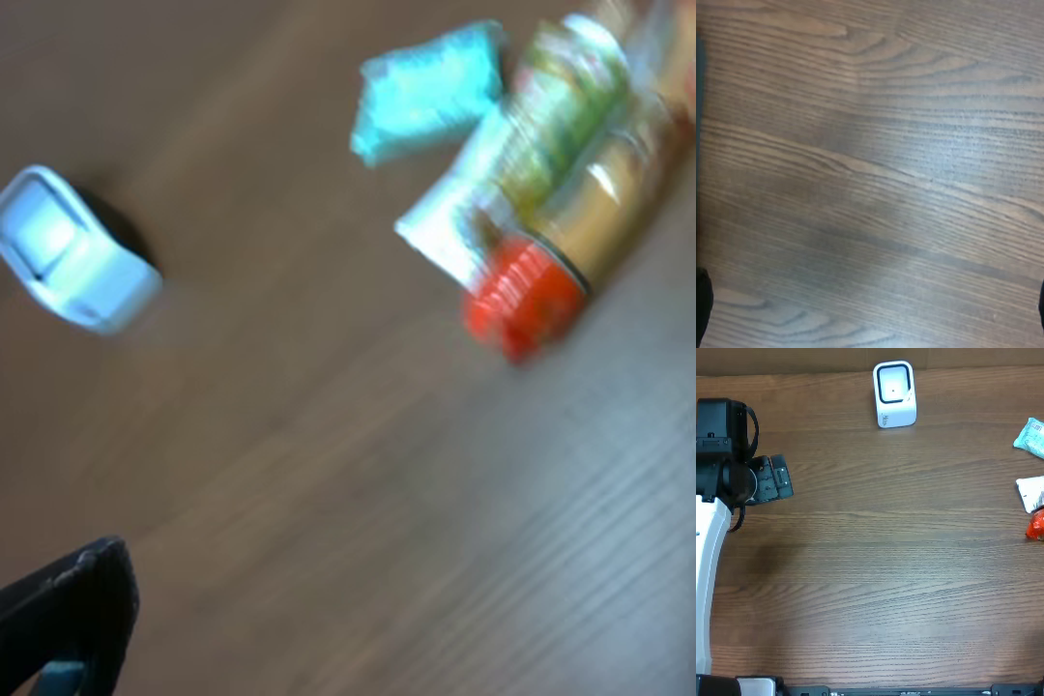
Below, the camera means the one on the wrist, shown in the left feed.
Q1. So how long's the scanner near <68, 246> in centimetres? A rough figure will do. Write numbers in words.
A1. Sixteen centimetres

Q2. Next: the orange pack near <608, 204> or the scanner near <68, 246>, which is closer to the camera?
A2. The orange pack

